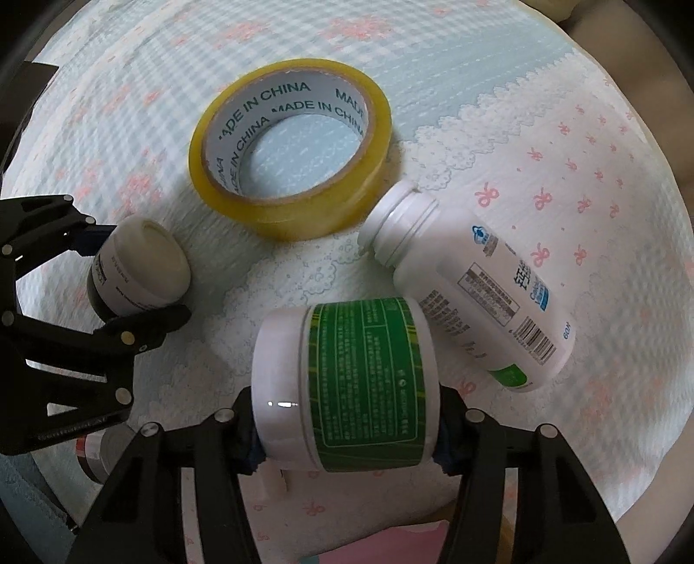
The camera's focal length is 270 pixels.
- Is the spot at <214, 369> at less than 8 centimeters from the camera? Answer yes or no.
- No.
- Figure out the depth difference between the spot at <381, 224> and the closer spot at <194, 442>
Use cm. A rough figure will do.
- ~3 centimeters.
- Using depth, how far is the spot at <216, 129> from the spot at <381, 224> (cm)? A rough figure will do.
- ~10 centimeters.
- Please tell me the depth of the spot at <443, 112> as seen from the camera. Use cm. A rough figure will do.
- ~12 centimeters.
- Estimate the distance from the camera to the spot at <216, 129>. Use cm. A rough figure will do.
- ~10 centimeters.
- For the log: distance between the spot at <324, 516> and the spot at <214, 369> (cm)? A rough figure will do.
- ~11 centimeters.
- Camera distance of the spot at <324, 516> (cm)? A rough figure will do.
- ~12 centimeters.
